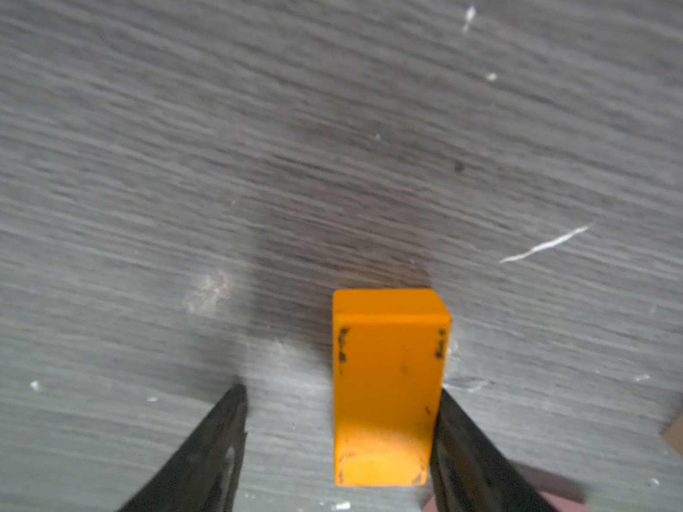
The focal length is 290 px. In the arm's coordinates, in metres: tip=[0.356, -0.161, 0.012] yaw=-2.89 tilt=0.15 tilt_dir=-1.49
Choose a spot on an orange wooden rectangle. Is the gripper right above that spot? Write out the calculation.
Orange wooden rectangle: at (388, 387)
Where the gripper would land: (329, 408)
Gap right in the image: about 0.014 m
Gap up in the image: about 0.020 m
Image right, in the arm's axes = (cos(yaw), sin(yaw)) = (cos(-2.89), sin(-2.89)) = (-0.969, -0.249)
Image up, in the arm's axes = (-sin(yaw), cos(yaw)) = (0.249, -0.969)
Move = gap right * image right + gap up * image up = 0.014 * (-0.969, -0.249) + 0.020 * (0.249, -0.969) = (-0.009, -0.023) m
New position = tip + move = (0.356, -0.161) + (-0.009, -0.023) = (0.347, -0.184) m
Distance to move = sqrt((-0.009)^2 + (-0.023)^2) = 0.025 m
Lined up (within 0.02 m)? 0.025 >= 0.02, so no
